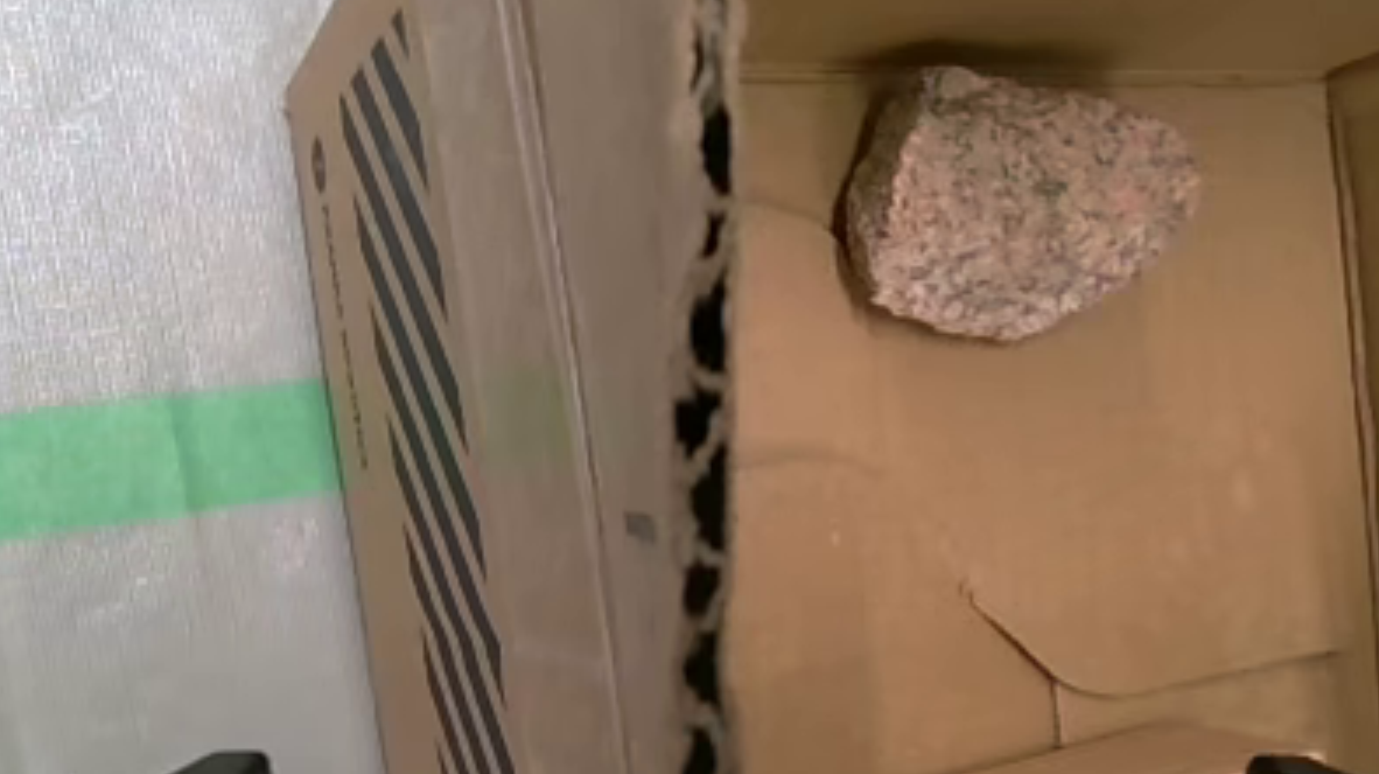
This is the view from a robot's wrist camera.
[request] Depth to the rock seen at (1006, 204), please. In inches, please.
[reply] roughly 9.7 in
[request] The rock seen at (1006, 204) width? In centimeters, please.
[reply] roughly 4.5 cm
